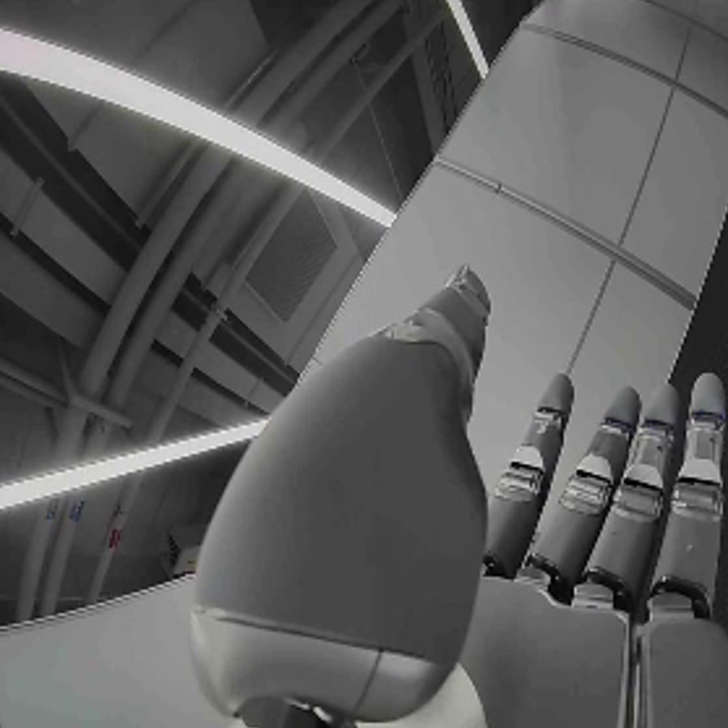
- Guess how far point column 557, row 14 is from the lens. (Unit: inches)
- Depth: 55.0 in.
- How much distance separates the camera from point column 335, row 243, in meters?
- It's 3.205 m away.
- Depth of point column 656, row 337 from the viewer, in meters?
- It's about 0.868 m away.
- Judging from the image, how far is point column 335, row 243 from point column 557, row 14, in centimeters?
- Somewhere around 231.4 cm.
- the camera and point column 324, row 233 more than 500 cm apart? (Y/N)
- N.
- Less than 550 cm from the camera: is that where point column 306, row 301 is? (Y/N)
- Y.
